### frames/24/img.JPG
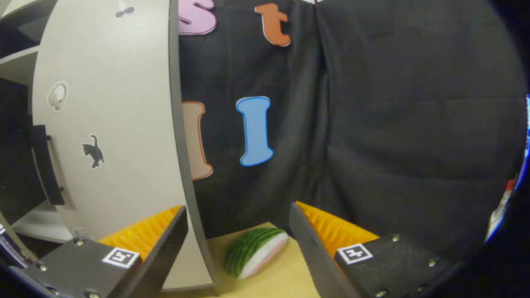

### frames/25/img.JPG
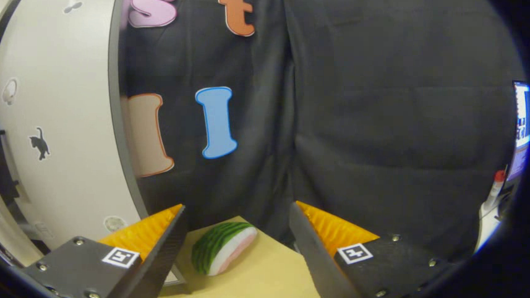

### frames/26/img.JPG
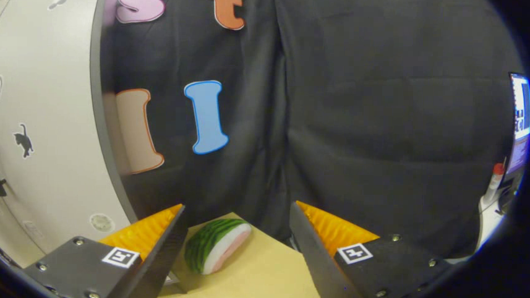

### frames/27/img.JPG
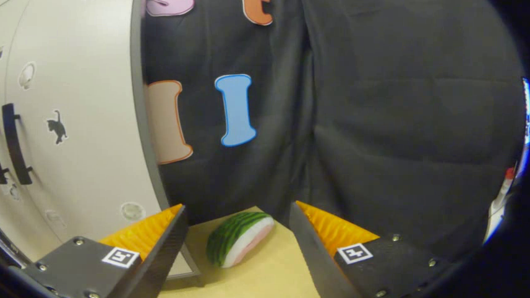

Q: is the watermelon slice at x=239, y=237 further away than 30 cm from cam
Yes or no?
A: yes
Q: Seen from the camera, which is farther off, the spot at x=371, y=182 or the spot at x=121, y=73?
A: the spot at x=371, y=182
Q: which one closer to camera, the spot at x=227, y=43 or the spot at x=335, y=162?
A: the spot at x=227, y=43
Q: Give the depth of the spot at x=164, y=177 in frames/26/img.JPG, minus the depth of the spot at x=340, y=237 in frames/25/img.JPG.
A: 50.0 cm
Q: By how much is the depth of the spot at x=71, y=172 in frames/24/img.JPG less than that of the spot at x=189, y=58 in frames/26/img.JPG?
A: 40.1 cm
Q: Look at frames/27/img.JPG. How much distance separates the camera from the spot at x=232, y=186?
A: 76.8 cm
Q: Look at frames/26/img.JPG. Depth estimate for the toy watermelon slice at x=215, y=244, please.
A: 45.4 cm
